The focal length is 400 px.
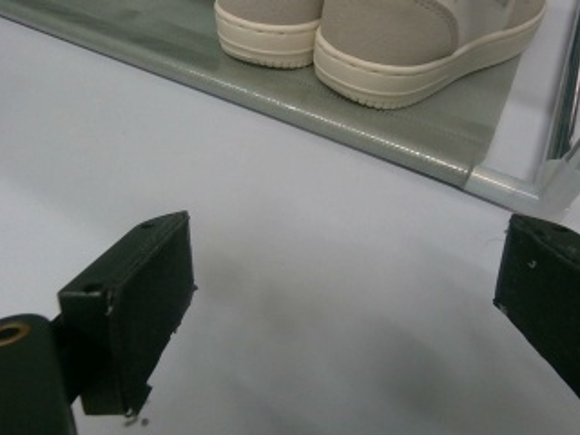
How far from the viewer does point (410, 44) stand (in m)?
0.159

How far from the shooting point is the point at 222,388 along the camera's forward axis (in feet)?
0.354

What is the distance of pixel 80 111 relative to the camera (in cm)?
18.1

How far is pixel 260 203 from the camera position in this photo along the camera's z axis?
149mm

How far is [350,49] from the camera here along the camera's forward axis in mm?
166

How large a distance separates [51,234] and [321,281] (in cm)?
9.5

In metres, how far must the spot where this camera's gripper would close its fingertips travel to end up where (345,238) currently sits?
0.028

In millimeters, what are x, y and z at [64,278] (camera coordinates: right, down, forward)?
(-72, 19, 128)

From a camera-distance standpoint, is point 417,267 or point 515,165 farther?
point 515,165

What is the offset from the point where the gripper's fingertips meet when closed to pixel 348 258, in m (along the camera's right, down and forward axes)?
(0.007, 0.008, 0.022)

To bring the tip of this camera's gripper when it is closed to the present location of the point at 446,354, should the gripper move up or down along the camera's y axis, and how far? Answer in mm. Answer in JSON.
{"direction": "down", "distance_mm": 34}

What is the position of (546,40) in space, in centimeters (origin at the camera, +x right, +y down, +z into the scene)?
(15.5, -10.7, 23.0)

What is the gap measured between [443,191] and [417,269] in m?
0.040

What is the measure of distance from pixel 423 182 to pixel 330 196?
39mm

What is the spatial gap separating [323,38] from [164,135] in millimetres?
82

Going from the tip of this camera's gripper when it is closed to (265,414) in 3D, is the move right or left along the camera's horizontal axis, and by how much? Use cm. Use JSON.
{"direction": "left", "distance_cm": 2.0}

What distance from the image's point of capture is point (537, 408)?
0.105 meters

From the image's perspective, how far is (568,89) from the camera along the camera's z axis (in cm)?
19.1

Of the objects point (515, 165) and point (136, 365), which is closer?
point (136, 365)

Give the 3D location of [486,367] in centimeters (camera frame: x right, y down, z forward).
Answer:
(5.7, 4.3, 11.2)

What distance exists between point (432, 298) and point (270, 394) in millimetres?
59

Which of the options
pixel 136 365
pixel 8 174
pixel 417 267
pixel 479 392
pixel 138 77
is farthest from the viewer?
pixel 138 77

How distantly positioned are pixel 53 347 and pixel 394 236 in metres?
0.110

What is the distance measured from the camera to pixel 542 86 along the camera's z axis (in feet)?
0.659

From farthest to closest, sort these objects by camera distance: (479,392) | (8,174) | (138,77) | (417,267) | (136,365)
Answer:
(138,77) > (8,174) > (417,267) > (479,392) > (136,365)

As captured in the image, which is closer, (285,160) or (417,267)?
(417,267)

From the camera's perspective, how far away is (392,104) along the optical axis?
18.0 cm
